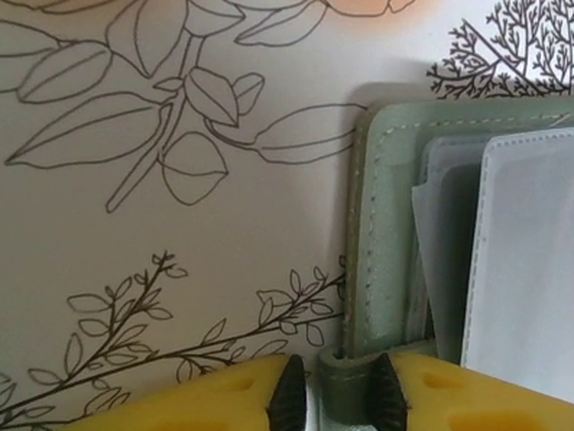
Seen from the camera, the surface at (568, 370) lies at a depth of 10 centimeters.
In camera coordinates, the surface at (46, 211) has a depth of 7 centimeters.
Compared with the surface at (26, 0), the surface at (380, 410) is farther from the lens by 3 centimeters.
